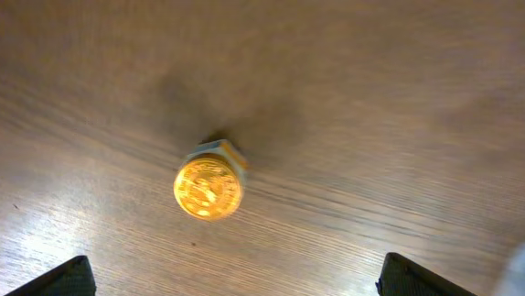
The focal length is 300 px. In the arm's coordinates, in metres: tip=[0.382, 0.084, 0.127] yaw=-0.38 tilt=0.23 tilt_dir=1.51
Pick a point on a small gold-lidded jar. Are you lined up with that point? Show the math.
Small gold-lidded jar: pixel (208, 184)
Going straight down, the gripper lands at: (251, 169)
Offset right in the picture ≈ -0.022 m
Offset up in the picture ≈ 0.004 m
Picture right, in the arm's axes = (cos(yaw), sin(yaw)) = (cos(-0.38), sin(-0.38)) = (0.929, -0.371)
Picture up, in the arm's axes = (-sin(yaw), cos(yaw)) = (0.371, 0.929)
Move = offset right · picture right + offset up · picture up = -0.022 · (0.929, -0.371) + 0.004 · (0.371, 0.929) = (-0.019, 0.012) m
Goal = tip + move = (0.382, 0.084) + (-0.019, 0.012) = (0.363, 0.096) m
Length of the move = √((-0.019)² + 0.012²) = 0.022 m
Lined up (within 0.02 m)? 0.022 ≥ 0.02, so no
